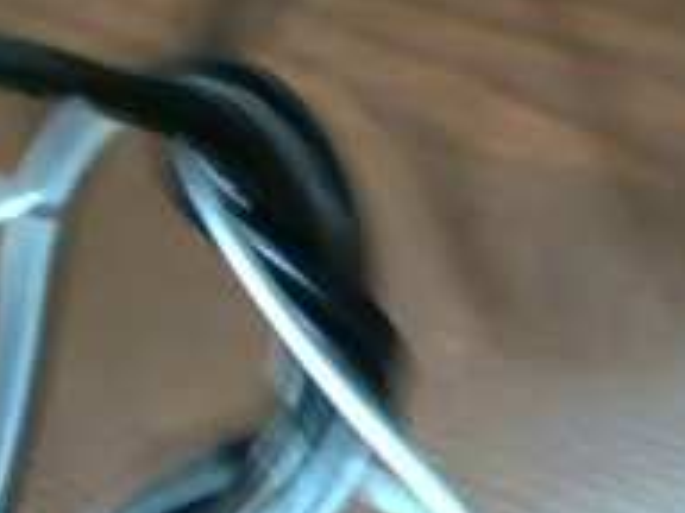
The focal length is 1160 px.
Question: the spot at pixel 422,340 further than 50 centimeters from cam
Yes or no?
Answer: No.

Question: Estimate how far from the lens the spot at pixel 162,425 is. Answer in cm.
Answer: It's 38 centimeters away.

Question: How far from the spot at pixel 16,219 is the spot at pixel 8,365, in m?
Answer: Somewhere around 0.05 meters.

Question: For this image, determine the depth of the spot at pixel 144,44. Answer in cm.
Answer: The camera is 40 centimeters from the spot at pixel 144,44.

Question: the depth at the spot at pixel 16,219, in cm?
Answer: Approximately 44 centimeters.

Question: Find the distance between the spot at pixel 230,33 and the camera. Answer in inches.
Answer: Depth: 15 inches.

